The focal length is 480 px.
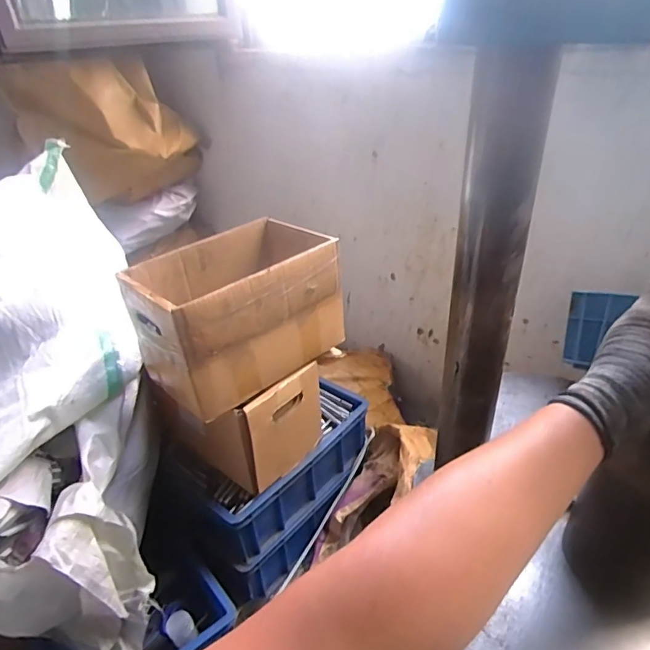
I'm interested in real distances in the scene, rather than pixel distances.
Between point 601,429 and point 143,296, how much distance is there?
1.900 feet

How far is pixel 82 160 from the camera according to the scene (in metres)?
1.222

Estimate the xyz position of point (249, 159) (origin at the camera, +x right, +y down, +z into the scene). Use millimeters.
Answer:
(-224, -492, 1469)

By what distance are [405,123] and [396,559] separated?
998 millimetres

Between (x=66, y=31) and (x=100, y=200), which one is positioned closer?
(x=66, y=31)

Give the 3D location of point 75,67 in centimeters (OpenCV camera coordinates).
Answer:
(-56.6, -58.2, 113.2)

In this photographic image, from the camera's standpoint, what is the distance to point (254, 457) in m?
0.796

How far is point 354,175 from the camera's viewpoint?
4.065 feet

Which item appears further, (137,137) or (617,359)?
(137,137)

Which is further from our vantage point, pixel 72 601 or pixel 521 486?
pixel 72 601

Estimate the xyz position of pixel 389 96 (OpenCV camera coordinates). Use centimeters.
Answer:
(13.9, -48.4, 105.3)

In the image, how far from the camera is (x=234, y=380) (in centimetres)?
73.3

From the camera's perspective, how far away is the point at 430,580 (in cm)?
25.1

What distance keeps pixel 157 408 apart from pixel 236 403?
0.333 meters

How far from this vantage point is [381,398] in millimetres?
1256

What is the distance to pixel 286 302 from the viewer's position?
29.49 inches

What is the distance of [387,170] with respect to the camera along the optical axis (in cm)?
116.4

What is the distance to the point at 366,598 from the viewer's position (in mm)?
237

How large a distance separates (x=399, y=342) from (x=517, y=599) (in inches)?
35.44

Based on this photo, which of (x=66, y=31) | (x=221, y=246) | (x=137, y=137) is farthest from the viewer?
(x=137, y=137)

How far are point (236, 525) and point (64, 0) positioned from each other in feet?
7.616

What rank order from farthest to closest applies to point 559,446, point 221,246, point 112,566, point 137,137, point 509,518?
point 137,137 > point 221,246 > point 112,566 > point 559,446 > point 509,518

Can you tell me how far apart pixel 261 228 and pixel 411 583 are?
739mm
